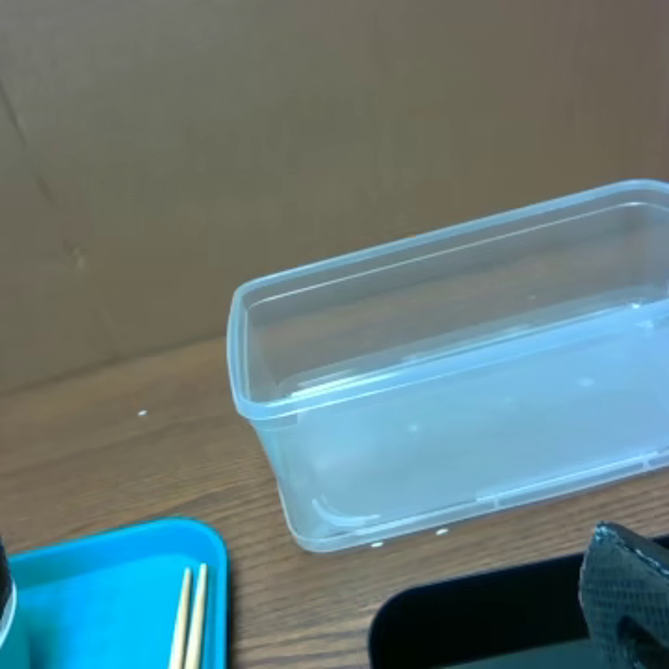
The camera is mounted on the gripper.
1. fingertips to the wooden chopstick at pixel (183, 597), full move in tool frame pls
In cm, please.
left: 6.1 / down: 19.7 / forward: 16.7
